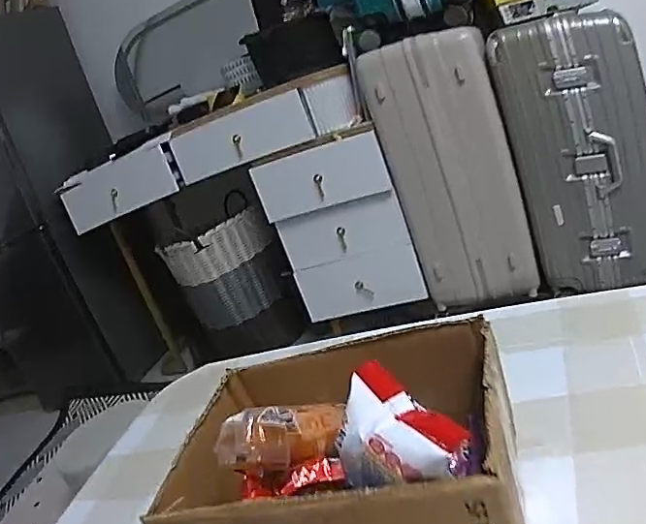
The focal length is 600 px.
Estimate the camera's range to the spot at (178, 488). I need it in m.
around 0.321 m

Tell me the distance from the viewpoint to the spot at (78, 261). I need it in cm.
around 182.1 cm

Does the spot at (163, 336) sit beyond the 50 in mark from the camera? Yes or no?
yes

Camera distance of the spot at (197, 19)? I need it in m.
around 1.824 m

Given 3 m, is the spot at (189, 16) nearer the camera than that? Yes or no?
yes

